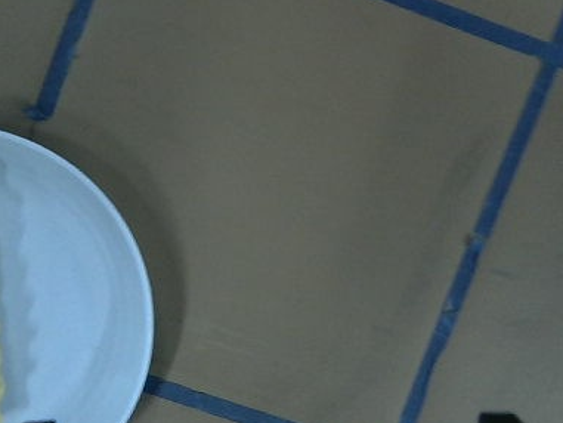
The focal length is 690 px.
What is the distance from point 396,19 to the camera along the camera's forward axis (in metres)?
0.37

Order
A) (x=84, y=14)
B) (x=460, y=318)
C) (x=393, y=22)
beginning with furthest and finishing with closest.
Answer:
(x=460, y=318) > (x=393, y=22) > (x=84, y=14)

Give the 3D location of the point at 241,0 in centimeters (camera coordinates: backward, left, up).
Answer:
(-35.3, 2.1, 11.0)

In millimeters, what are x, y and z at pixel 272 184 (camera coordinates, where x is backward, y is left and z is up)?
(-368, 5, 15)

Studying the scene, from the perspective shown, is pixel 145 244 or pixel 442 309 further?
pixel 442 309

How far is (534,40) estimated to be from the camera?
0.38 m

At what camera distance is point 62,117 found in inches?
13.66

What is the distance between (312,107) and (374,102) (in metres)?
0.03

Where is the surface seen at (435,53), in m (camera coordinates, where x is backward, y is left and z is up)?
(-0.372, -0.081, 0.084)

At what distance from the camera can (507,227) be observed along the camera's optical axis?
39.0 cm

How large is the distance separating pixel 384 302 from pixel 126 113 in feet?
0.57

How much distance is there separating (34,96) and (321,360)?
20.8 cm

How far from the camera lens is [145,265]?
14.32 inches

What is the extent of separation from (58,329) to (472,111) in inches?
9.82

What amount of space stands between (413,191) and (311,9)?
11.1cm

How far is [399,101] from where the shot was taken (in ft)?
1.22

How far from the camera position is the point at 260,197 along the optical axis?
36.8 cm

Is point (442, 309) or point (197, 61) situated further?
point (442, 309)

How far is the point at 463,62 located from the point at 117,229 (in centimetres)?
20.2

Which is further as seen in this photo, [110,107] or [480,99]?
[480,99]

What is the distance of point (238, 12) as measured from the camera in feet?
1.16

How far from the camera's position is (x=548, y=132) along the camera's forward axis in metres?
0.39

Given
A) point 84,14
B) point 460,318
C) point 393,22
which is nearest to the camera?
point 84,14
